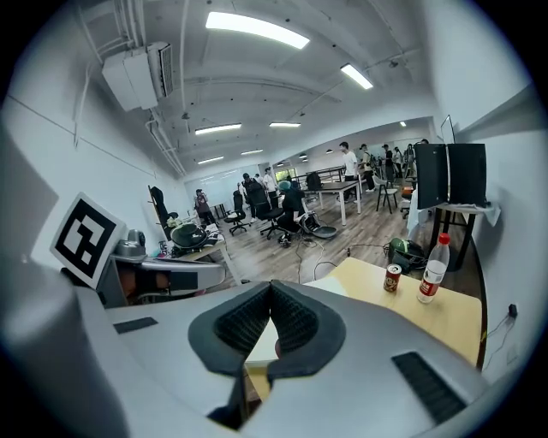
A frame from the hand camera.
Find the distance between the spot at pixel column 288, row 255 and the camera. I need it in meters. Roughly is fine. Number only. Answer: 1.95
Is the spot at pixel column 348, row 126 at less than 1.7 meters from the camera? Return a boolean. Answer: False
